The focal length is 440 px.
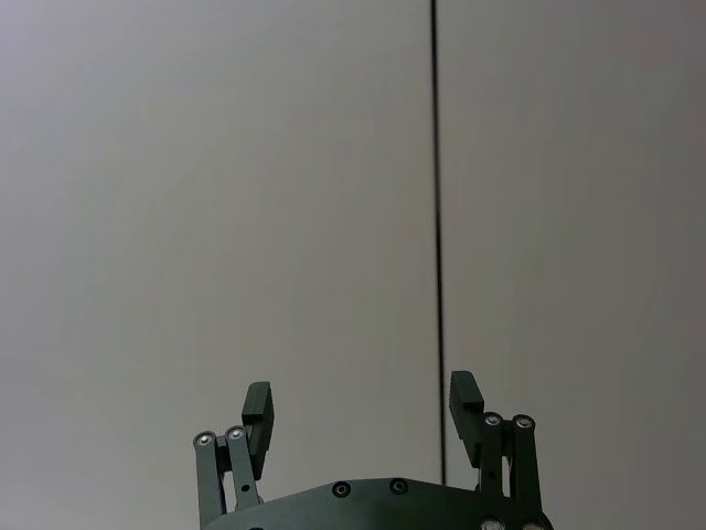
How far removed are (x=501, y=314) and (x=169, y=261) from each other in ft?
0.871

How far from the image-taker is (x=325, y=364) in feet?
1.129

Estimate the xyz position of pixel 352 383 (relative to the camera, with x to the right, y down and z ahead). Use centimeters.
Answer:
(0.1, 9.3, 34.1)

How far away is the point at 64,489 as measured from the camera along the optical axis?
45.5 centimetres

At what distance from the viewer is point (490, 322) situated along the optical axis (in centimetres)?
30.3

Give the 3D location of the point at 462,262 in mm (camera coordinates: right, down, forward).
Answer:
(77, -2, 299)

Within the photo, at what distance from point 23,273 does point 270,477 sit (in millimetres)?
299

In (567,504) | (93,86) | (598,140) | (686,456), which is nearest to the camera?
(598,140)

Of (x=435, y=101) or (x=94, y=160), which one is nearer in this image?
(x=435, y=101)

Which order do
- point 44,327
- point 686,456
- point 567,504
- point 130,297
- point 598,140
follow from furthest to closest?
point 44,327 > point 130,297 > point 567,504 > point 686,456 > point 598,140

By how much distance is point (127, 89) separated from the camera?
13.30 inches

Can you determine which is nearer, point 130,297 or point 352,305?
point 352,305

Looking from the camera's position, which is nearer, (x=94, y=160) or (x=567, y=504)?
(x=567, y=504)

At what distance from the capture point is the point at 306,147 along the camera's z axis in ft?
1.022

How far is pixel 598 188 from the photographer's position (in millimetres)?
267

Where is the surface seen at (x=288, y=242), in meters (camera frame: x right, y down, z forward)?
(-0.047, -0.017, 0.331)

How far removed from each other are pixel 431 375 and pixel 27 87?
0.404 metres

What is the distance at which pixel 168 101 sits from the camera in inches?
13.03

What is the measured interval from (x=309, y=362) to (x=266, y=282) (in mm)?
73

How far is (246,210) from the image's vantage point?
334 millimetres

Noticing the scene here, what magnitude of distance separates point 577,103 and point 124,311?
1.272 ft

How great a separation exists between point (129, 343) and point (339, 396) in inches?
7.84

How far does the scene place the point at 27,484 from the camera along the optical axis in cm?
46.5
